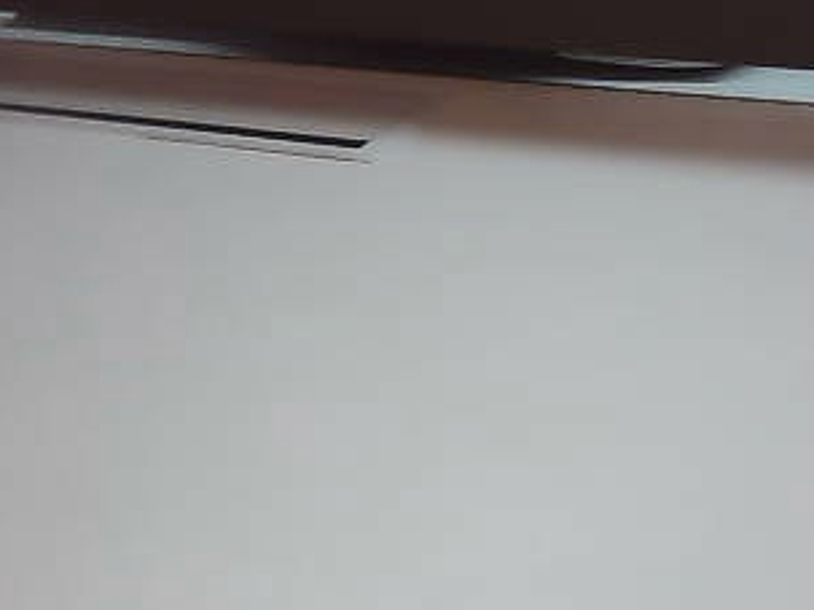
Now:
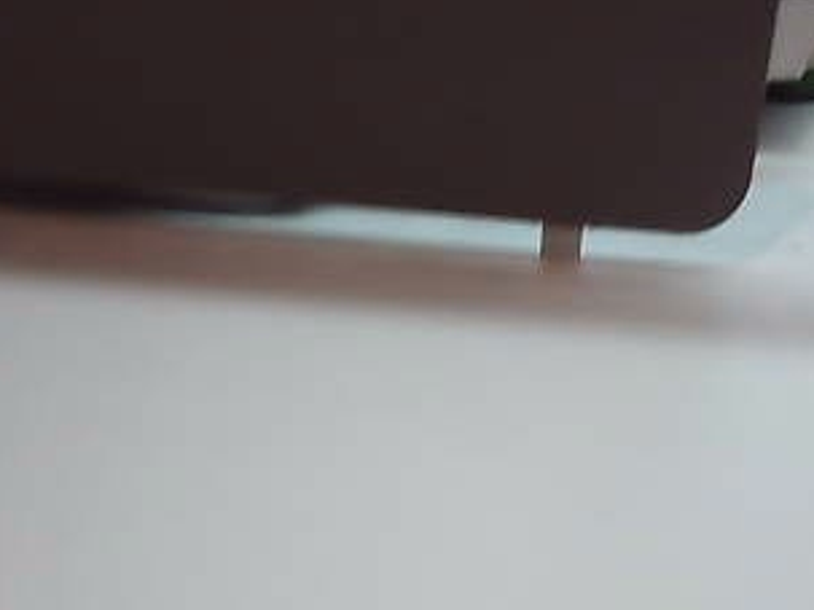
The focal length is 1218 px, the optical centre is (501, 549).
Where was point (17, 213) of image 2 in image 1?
[441, 77]
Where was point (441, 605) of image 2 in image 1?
out of view
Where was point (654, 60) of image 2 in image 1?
out of view
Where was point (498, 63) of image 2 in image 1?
out of view
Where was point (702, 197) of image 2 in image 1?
out of view
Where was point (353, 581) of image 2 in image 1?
out of view
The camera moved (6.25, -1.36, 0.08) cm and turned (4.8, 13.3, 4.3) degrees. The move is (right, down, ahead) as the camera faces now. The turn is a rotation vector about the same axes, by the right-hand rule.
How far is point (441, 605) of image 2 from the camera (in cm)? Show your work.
In image 1: out of view, so can't triangulate
Depth by eye: about 40.6 cm
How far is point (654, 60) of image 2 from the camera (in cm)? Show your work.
In image 1: out of view, so can't triangulate
Depth by eye: about 64.4 cm
